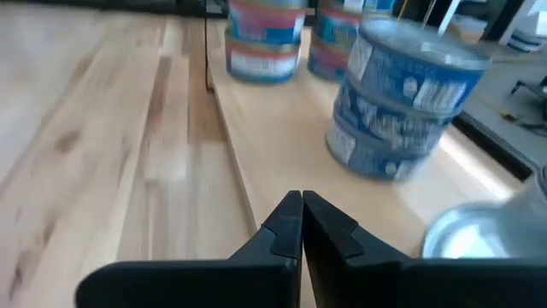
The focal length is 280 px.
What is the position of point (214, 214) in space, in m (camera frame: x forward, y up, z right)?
(0.225, -0.048, -0.052)

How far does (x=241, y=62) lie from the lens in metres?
0.301

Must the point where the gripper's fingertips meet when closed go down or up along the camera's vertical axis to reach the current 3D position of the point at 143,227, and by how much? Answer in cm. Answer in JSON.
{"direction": "down", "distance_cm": 3.6}

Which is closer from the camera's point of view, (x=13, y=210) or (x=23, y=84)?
(x=13, y=210)

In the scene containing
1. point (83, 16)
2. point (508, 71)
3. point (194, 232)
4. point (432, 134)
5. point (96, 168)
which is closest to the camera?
point (432, 134)

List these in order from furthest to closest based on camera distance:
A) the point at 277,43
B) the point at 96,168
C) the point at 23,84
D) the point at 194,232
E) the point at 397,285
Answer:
the point at 23,84, the point at 277,43, the point at 96,168, the point at 194,232, the point at 397,285

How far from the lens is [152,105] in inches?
13.08

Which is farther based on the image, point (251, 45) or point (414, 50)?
point (251, 45)

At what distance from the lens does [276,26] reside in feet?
0.896

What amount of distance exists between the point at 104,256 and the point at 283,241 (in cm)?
17.5

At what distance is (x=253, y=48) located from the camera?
0.946 ft

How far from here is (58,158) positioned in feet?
0.806

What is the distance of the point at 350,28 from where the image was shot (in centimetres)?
30.2

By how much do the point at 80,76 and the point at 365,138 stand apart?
0.369 m

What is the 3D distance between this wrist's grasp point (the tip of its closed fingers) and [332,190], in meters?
0.098

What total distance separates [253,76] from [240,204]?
0.147m

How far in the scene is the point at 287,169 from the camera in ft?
0.692

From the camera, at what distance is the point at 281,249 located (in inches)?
2.48

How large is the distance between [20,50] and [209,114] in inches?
11.78

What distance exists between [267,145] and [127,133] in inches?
6.20

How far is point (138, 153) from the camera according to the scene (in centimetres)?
26.7

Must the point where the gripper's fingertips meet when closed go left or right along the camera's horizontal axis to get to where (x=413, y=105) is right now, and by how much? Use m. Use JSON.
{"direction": "right", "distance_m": 0.071}

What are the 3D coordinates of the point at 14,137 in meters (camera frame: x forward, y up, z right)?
(0.258, 0.016, -0.246)

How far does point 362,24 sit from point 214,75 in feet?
0.599

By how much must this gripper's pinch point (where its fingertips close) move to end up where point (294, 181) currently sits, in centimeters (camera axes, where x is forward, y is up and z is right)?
(9.3, -0.1, 0.1)

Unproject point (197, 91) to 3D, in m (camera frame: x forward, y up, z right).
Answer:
(0.375, 0.086, -0.110)
